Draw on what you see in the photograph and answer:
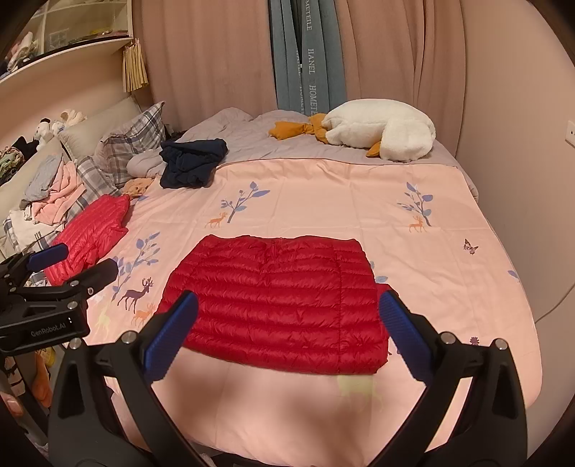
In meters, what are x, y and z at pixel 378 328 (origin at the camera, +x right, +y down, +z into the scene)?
(0.149, 0.162, 0.317)

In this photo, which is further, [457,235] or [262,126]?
[262,126]

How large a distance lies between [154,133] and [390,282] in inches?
60.33

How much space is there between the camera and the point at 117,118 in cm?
112.1

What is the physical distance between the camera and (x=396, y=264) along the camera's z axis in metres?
0.479

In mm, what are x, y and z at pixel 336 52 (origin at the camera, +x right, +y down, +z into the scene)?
(291, -1065, 1002)

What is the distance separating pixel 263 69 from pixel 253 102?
0.846 ft

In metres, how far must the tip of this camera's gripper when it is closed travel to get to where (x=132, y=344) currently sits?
0.092

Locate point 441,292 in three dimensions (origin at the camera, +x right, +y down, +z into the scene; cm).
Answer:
(34.4, 14.2, 39.9)

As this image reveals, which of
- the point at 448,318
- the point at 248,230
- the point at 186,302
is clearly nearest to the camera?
the point at 186,302

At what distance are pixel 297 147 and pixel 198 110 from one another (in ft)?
3.396

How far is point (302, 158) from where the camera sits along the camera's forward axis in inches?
31.25

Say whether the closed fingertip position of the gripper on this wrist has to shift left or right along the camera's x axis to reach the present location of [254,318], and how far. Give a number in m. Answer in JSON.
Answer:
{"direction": "left", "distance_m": 0.056}

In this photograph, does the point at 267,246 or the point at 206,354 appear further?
the point at 267,246

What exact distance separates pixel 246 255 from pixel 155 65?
1768 mm

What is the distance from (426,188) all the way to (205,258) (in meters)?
0.766

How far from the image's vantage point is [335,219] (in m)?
0.630

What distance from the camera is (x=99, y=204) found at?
2.270 feet

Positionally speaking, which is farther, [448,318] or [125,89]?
[125,89]

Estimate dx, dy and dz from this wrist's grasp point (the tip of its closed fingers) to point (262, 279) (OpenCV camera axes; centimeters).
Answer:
(-4.8, 5.4, 26.3)

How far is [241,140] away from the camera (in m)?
1.073

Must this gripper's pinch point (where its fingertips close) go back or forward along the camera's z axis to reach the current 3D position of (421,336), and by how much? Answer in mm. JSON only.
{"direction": "back", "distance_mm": 58}

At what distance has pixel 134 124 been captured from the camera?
103.8cm

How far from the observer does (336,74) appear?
1111mm

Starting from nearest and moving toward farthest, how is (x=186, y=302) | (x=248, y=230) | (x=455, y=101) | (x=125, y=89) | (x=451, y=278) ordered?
(x=186, y=302)
(x=451, y=278)
(x=248, y=230)
(x=455, y=101)
(x=125, y=89)

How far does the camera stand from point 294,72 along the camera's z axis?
3.799 feet

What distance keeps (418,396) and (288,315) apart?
0.282 m
